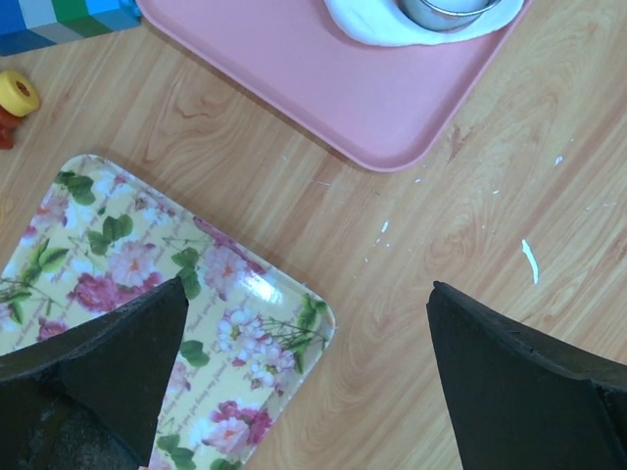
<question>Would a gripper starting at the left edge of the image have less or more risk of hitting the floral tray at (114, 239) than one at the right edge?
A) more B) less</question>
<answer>A</answer>
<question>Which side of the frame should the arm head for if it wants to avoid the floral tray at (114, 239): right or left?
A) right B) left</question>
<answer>A</answer>
